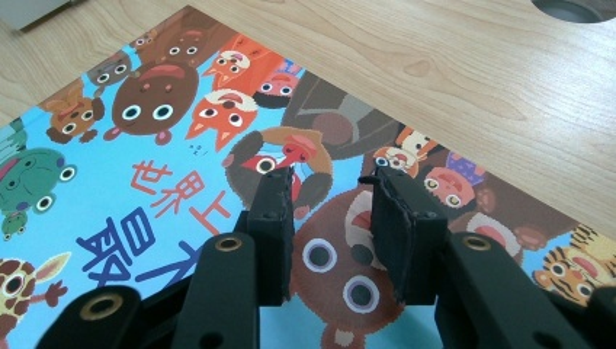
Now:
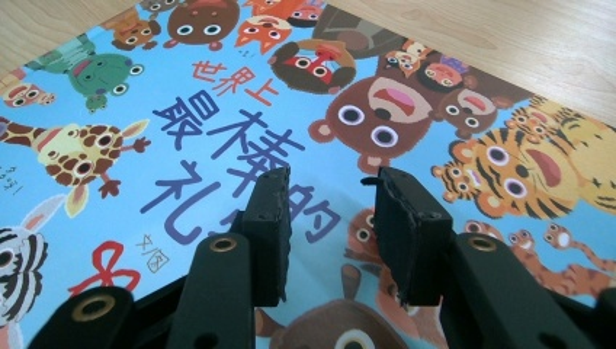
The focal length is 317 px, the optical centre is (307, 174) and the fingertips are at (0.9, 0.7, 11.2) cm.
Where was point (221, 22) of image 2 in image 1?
[175, 100]
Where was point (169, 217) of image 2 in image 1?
out of view
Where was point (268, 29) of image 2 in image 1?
[228, 112]
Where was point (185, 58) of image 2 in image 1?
[125, 157]
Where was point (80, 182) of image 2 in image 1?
out of view
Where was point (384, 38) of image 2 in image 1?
[373, 125]
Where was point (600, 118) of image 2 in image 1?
out of view
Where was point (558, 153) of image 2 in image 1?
out of view
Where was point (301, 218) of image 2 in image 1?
out of view
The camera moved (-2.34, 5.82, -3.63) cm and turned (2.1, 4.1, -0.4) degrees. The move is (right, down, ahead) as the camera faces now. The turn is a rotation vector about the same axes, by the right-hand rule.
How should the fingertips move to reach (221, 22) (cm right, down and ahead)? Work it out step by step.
Same point in image 1: (175, 100)
Lens distortion: small
Corrected for the turn = (175, 100) rotated by (-2.1, -4.1, 0.4) degrees = (149, 109)
Parallax in y = 109 - 22 = 87 px
Pixels from centre = 109 - 174 = -65 px
Depth = (focal length * move down - pixels from centre * move ahead) / parallax = (317 * 5.82 - (-65) * (-3.63)) / 87 = (1844.94 - 235.95) / 87 = 1608.99 / 87 = 18.5 cm
Right of the camera = (x - centre x) * depth / focal length = (221 - 307) * 18.5 / 317 = -5.0 cm
Down from the camera = (y - centre y) * depth / focal length = (22 - 174) * 18.5 / 317 = -8.9 cm
Offset = (right, down, depth) - fingertips = (-5.0, -8.9, 18.5) - (0.9, 0.7, 11.2) = (-5.9, -9.6, 7.3) cm
Would the fingertips close on that exact spot? no
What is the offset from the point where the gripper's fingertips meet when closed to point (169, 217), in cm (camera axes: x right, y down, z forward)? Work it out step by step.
Same point in image 1: out of view, so can't triangulate
Estimated depth ≈ 12.0 cm
Right of the camera = (x - centre x) * depth / focal length = (169 - 307) * 12.0 / 317 = -5.2 cm
Down from the camera = (y - centre y) * depth / focal length = (217 - 174) * 12.0 / 317 = 1.6 cm
Offset = (right, down, depth) - fingertips = (-5.2, 1.6, 12.0) - (0.9, 0.7, 11.2) = (-6.1, 0.9, 0.8) cm
Would the fingertips close on that exact spot? no
